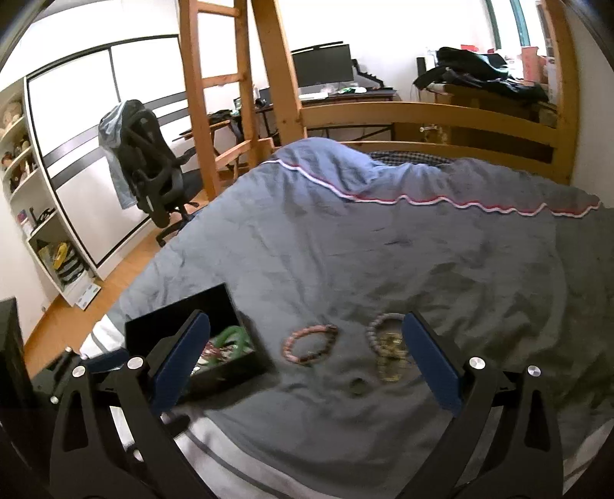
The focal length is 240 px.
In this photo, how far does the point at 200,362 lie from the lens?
27.6cm

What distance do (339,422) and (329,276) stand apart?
216 millimetres

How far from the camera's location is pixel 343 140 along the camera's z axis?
1.90m

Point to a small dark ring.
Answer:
[358, 386]

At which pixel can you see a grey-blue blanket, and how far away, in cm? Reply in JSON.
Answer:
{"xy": [383, 245], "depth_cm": 38.5}

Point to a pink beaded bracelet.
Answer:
[310, 343]

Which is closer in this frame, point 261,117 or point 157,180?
point 157,180

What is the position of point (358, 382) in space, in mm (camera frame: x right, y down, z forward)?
(58, 154, 238)

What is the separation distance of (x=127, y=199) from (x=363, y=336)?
4.803 feet

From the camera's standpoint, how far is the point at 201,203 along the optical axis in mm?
2040

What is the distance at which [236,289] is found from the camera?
38.4 centimetres

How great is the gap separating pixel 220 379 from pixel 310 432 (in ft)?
0.40

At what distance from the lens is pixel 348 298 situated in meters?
0.33

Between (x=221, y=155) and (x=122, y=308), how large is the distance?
1.895 feet

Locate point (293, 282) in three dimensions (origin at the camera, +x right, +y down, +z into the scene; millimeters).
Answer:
(-21, 52, 367)

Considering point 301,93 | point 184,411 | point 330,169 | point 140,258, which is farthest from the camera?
point 301,93

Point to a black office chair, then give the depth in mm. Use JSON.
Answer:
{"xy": [153, 164], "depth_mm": 1161}

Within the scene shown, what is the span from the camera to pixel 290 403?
9.10 inches

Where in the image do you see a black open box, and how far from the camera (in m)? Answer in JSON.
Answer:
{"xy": [164, 326], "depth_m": 0.291}

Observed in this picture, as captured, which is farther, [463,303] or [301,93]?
[301,93]

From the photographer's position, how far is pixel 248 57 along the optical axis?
623 millimetres

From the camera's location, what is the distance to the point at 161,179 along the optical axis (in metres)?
1.17
